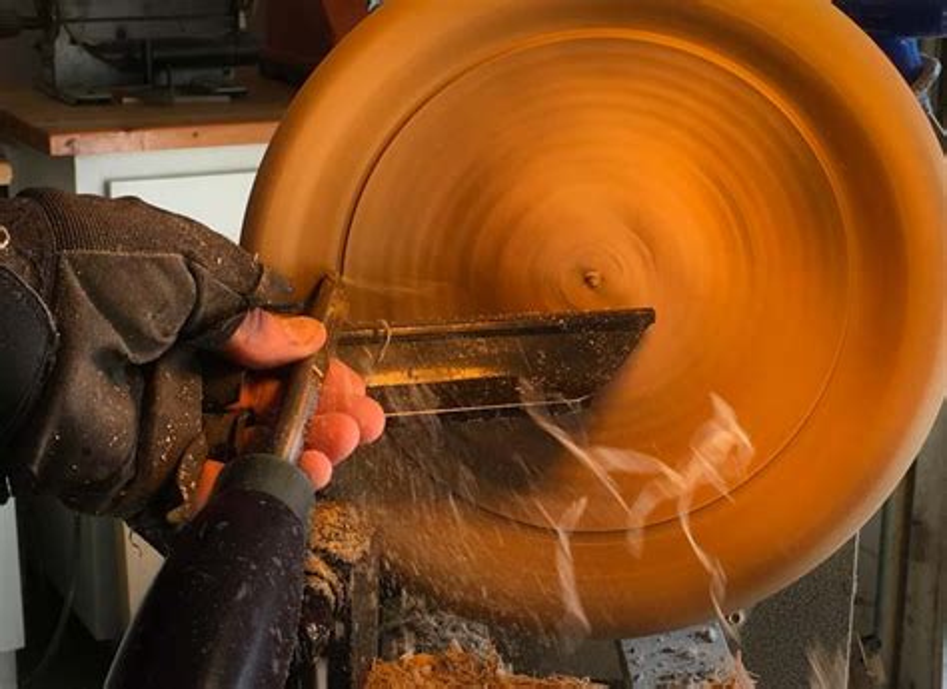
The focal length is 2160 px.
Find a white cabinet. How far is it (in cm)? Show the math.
Location: (154, 178)
Opposite edges: (12, 166), (250, 186)
Size in pixels = √((250 − 12)² + (186 − 166)²) = 239 px
Actual size ≈ 27.0 cm
Depth = focal length × actual size / size in pixels = 2160 × 27.0 / 239 = 244.0 cm
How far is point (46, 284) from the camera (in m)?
1.353
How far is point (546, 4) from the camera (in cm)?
155.0
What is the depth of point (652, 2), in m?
1.543
